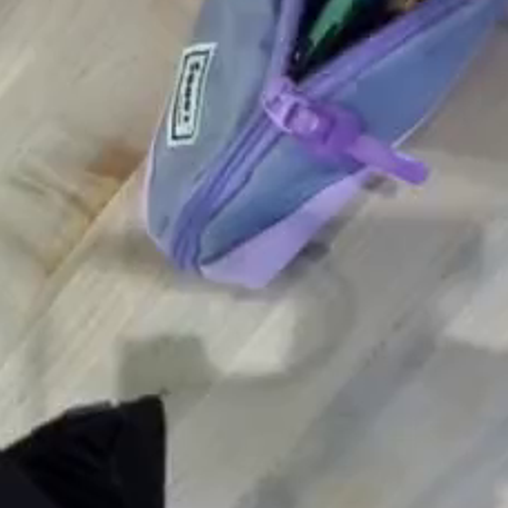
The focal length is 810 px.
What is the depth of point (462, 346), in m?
0.369
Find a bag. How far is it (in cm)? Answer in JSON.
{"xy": [270, 141], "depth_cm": 28.4}
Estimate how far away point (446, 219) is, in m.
0.365
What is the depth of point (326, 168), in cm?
29.5
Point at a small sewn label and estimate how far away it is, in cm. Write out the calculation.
Location: (186, 112)
Edges: (180, 143), (199, 44)
Size in pixels = sqrt((199 - 180)^2 + (143 - 44)^2) = 101 px
True size ≈ 4.0 cm
Depth = focal length * true size / size in pixels = 810 * 4.0 / 101 = 32.1 cm
